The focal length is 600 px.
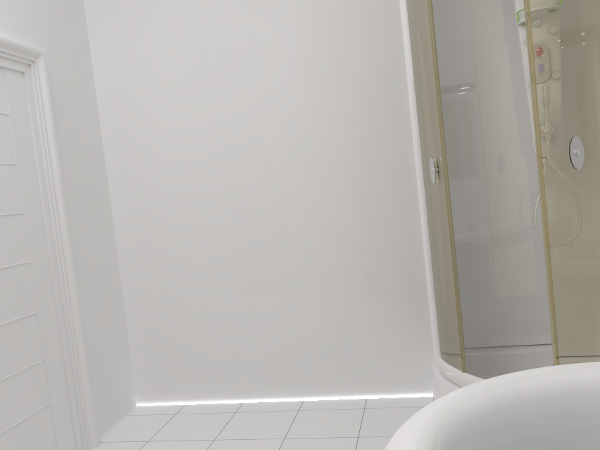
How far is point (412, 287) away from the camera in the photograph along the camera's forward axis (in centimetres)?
300

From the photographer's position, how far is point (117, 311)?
322 cm

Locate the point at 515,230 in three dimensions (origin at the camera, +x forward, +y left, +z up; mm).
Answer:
(2860, -1020, -28)

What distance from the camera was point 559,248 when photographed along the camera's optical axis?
2026mm

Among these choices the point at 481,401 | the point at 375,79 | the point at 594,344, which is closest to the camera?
the point at 481,401

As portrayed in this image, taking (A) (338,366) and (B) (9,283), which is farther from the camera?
(A) (338,366)

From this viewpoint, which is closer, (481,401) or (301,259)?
(481,401)

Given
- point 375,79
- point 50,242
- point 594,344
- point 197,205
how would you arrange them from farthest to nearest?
point 197,205 > point 375,79 > point 50,242 > point 594,344

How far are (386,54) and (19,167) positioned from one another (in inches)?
69.6

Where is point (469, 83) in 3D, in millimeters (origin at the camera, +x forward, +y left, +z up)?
(2848, -798, 665)

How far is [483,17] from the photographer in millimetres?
2814

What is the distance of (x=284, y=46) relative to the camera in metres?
3.02

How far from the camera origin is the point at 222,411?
10.2ft

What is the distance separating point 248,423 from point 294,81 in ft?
5.62

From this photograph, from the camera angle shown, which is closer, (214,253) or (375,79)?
(375,79)

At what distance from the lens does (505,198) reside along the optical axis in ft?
9.37

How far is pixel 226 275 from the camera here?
3.18 meters

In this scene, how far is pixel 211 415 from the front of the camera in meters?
3.06

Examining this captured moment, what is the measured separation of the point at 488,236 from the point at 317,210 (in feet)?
2.75

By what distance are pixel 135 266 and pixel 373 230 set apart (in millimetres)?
1317

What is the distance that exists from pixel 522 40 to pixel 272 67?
118cm

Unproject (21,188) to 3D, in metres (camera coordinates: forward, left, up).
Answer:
(2.52, 1.19, 0.16)

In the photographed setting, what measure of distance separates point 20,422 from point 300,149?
1.77 meters
